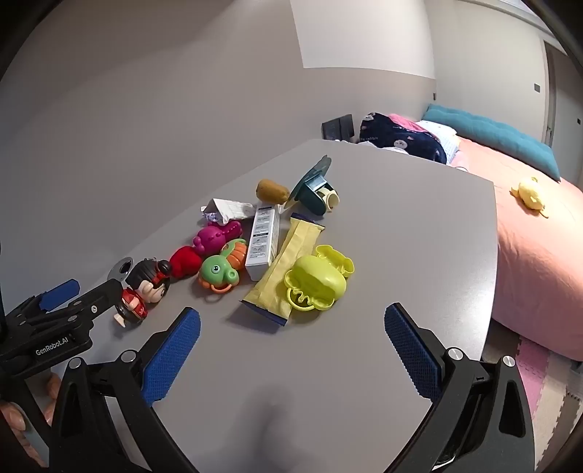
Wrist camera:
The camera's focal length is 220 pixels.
- How far into the scene is the surface at [428, 180], counting from the camera?
- It's roughly 35.0 centimetres from the lens.
- The surface at [138, 84] or the surface at [223, 161], which one's closer?
- The surface at [138, 84] is in front.
- How much distance separates the camera from the surface at [344, 85]?
- The surface at [344, 85] sits about 60.3 centimetres away.
- Checking: how far is the surface at [191, 258] from my camera right now?
- Close to 26.0 centimetres.
- Camera-to-surface at [432, 225] range?
- Around 26.5 centimetres.
- Find the distance between the surface at [194, 378] and the camera.
- Maybe 16.7 centimetres.
- Next, the distance between the surface at [223, 161] and the surface at [191, 258].
- roughly 25.4 centimetres
